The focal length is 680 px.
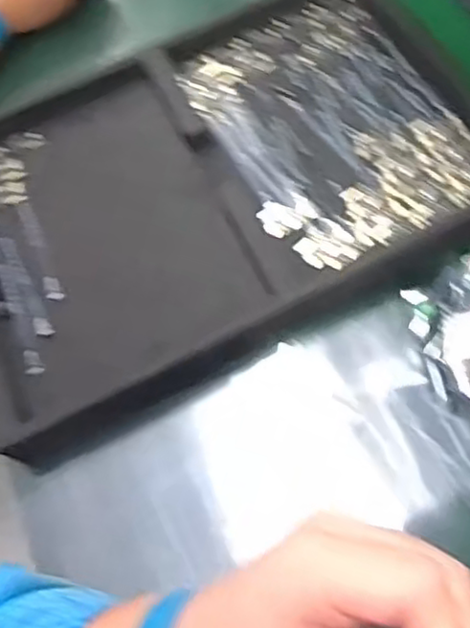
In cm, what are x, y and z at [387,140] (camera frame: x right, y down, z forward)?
(12.4, -14.1, 53.4)

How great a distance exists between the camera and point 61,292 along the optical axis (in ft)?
1.740

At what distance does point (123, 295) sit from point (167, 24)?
308 mm

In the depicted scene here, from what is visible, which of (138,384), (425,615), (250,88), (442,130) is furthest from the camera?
(250,88)

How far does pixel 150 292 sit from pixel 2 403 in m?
0.128

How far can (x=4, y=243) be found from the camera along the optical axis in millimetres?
560

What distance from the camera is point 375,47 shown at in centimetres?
58.0

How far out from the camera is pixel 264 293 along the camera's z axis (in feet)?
1.651

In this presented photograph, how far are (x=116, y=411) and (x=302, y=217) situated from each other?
19.5 centimetres

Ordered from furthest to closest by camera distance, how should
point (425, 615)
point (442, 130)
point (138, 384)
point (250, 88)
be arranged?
point (250, 88) → point (442, 130) → point (138, 384) → point (425, 615)

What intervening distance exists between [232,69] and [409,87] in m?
0.159

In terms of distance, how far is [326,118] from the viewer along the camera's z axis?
55.4 cm

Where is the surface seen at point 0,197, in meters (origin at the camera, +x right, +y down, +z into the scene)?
(-0.194, -0.099, 0.581)

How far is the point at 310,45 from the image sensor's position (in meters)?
0.592

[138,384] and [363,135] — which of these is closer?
[138,384]

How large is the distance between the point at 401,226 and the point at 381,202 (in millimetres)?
25

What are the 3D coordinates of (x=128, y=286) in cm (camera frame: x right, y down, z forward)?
(-8.0, -2.3, 53.1)

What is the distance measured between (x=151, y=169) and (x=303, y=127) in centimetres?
13.1

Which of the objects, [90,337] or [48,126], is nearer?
[90,337]

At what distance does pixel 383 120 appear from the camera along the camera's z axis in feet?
1.777

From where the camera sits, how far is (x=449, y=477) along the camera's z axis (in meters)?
0.438

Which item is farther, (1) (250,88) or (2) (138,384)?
(1) (250,88)

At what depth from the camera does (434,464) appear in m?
0.444
